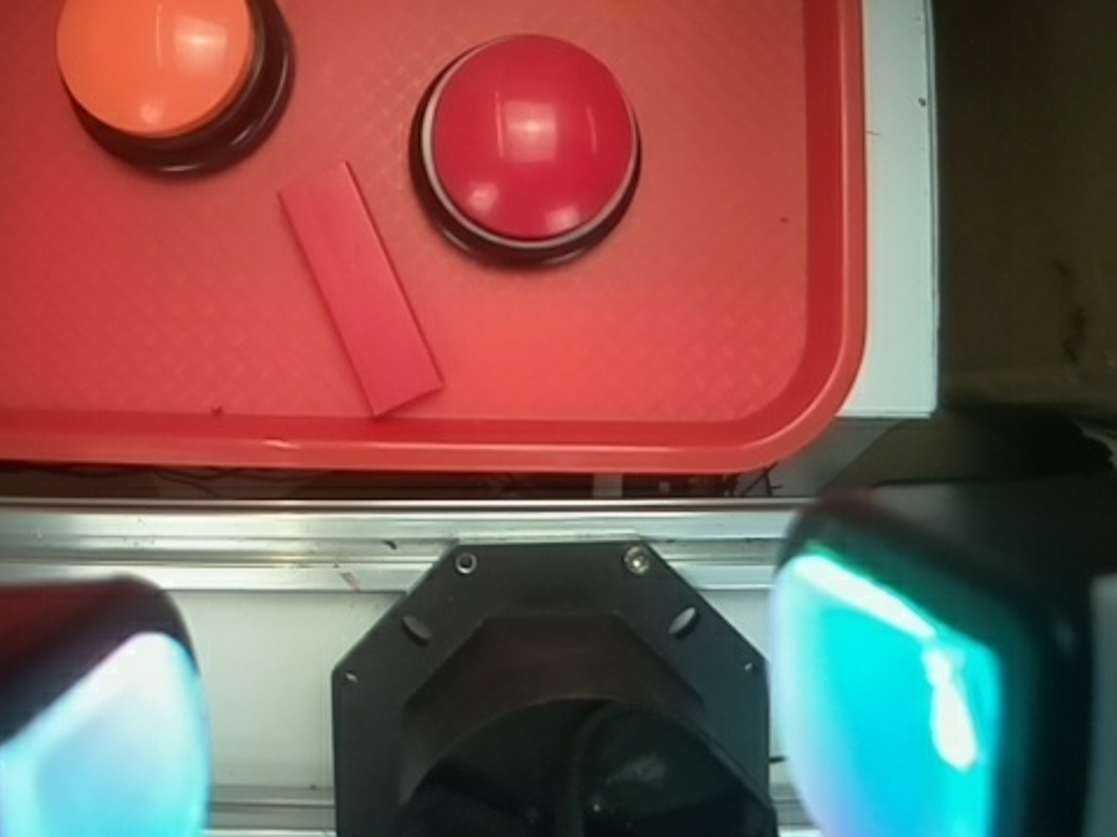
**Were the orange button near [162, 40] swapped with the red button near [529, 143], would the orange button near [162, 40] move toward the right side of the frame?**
yes

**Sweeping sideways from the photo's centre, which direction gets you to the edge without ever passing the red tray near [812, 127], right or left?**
left

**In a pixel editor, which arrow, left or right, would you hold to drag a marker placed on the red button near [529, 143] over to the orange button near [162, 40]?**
left

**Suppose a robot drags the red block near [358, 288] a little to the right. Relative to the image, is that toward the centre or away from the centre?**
toward the centre

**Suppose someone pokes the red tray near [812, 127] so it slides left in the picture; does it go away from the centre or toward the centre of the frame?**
toward the centre

